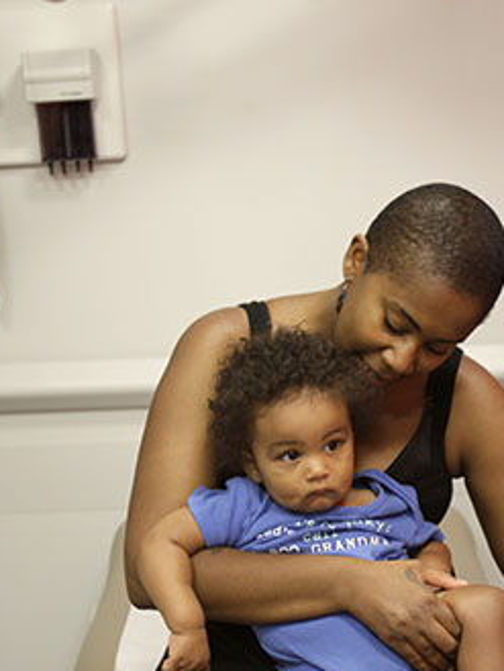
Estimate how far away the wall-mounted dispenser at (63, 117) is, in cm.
208.2
